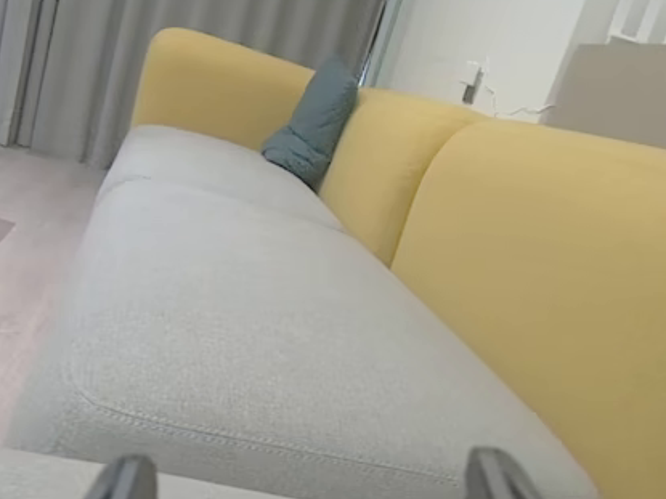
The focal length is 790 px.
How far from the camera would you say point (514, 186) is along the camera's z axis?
1.292 m

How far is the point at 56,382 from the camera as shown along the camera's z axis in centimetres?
64.5

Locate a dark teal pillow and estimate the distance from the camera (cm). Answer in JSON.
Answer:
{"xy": [312, 119], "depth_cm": 252.3}

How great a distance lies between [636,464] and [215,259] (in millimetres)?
559

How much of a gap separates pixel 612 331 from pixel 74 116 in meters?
3.173

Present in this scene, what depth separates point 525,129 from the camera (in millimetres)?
1486

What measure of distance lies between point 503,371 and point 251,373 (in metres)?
0.523

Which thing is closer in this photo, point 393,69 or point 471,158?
point 471,158

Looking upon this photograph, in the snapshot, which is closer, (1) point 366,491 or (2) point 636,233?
(1) point 366,491

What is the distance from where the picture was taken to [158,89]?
2.876m

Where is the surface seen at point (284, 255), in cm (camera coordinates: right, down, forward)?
(-7.1, 1.2, 118.0)

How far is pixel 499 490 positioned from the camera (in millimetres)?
92

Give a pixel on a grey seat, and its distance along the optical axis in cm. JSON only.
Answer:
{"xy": [273, 328], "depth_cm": 81.9}

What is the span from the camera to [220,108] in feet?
9.373

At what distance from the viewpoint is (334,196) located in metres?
2.327

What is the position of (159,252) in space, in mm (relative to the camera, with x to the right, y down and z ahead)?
(-217, 5, 996)

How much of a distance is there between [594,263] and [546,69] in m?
1.153

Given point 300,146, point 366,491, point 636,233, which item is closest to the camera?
point 366,491

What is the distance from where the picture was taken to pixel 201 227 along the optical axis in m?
1.211
